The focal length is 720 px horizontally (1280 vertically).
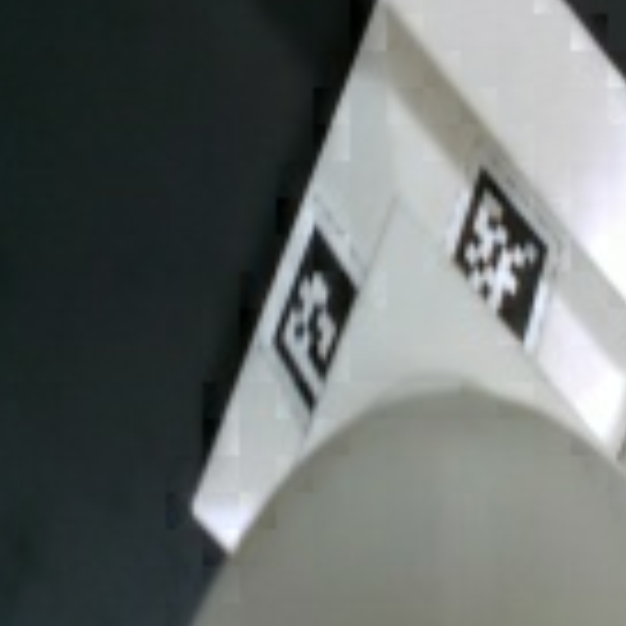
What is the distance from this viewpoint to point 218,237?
7.40 inches

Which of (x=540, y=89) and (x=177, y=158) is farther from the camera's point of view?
(x=177, y=158)

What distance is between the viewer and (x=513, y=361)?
0.403 ft

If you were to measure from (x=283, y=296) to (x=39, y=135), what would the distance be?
65mm

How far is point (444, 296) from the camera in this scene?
0.404 feet

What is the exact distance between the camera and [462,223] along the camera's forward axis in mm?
166

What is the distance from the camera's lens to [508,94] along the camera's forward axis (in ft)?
0.479

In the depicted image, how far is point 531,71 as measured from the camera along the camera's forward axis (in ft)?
0.475

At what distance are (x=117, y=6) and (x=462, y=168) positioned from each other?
8.7 cm

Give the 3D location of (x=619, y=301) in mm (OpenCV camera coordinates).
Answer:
(73, -2, 167)

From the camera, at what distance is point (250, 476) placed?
0.182 meters

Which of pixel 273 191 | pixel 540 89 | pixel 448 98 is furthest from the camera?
pixel 273 191

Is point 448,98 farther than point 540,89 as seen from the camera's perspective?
Yes

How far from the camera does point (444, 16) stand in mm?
146

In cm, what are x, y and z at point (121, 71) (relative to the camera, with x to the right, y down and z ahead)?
(-4.6, -3.3, 18.6)

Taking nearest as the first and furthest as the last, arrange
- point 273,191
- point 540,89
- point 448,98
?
point 540,89
point 448,98
point 273,191

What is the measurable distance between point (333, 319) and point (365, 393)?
4.4cm

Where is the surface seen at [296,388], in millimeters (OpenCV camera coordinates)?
(-4, 10, 174)

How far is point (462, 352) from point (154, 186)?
9.4cm

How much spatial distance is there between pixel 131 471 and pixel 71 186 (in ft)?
0.143

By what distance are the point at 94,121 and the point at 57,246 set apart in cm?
2.1

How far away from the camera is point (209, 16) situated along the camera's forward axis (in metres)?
0.182
